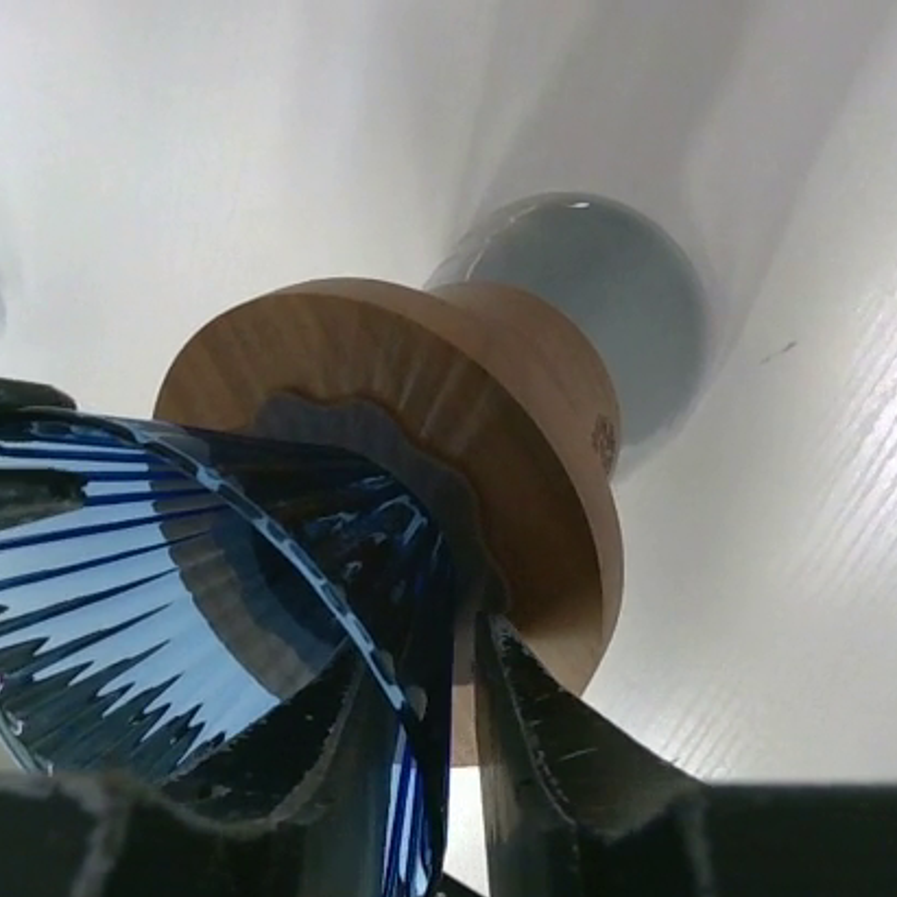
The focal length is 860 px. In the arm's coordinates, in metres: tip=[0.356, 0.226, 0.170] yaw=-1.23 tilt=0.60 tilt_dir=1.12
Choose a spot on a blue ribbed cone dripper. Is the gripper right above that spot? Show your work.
Blue ribbed cone dripper: at (123, 631)
Where the gripper would land: (440, 619)
Gap right in the picture ≈ -0.060 m
Gap up in the picture ≈ -0.010 m
Picture right, in the arm's axes = (cos(yaw), sin(yaw)) = (cos(-1.23), sin(-1.23)) = (0.334, -0.942)
Picture up, in the arm's axes = (-sin(yaw), cos(yaw)) = (0.942, 0.334)
Move = gap right × picture right + gap up × picture up = -0.060 × (0.334, -0.942) + (-0.010) × (0.942, 0.334) = (-0.029, 0.053) m
New position = tip + move = (0.356, 0.226) + (-0.029, 0.053) = (0.327, 0.279) m
Length of the move = √((-0.029)² + 0.053²) = 0.060 m
Lined up (within 0.02 m)? 0.060 ≥ 0.02, so no
